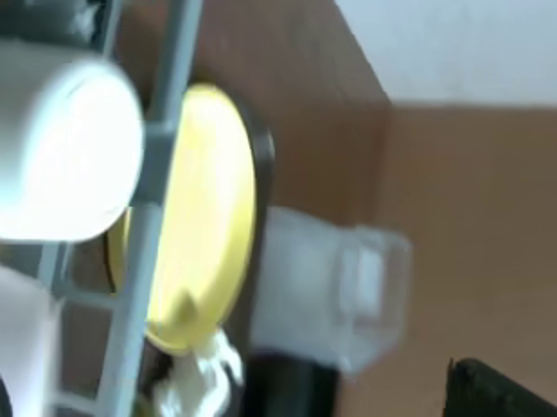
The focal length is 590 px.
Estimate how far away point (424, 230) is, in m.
1.03
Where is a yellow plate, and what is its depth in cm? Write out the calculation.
Position in the image: (209, 209)
Edge pixels: (188, 351), (228, 97)
Size in pixels = sqrt((228 - 188)**2 + (351 - 97)**2) = 257 px
True size ~ 19.4 cm
Distance from the camera = focal length * true size / size in pixels = 590 * 19.4 / 257 = 44.5 cm
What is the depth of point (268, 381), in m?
0.59
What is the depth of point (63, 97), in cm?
16.5
